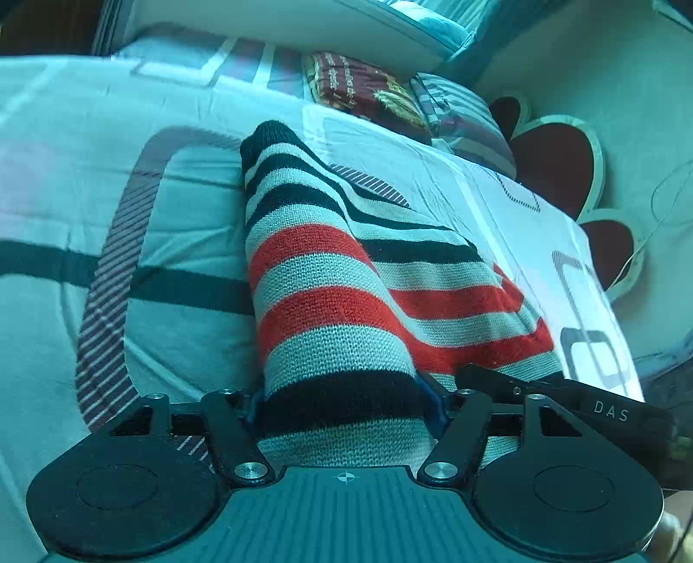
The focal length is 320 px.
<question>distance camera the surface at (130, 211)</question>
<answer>17.1 cm</answer>
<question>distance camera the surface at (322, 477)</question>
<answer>6.1 cm</answer>
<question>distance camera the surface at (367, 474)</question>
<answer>6.2 cm</answer>
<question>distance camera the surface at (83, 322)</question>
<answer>12.6 cm</answer>
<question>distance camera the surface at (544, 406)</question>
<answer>8.4 cm</answer>
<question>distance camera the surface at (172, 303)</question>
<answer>16.0 cm</answer>
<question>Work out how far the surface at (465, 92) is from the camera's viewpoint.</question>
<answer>135.9 cm</answer>
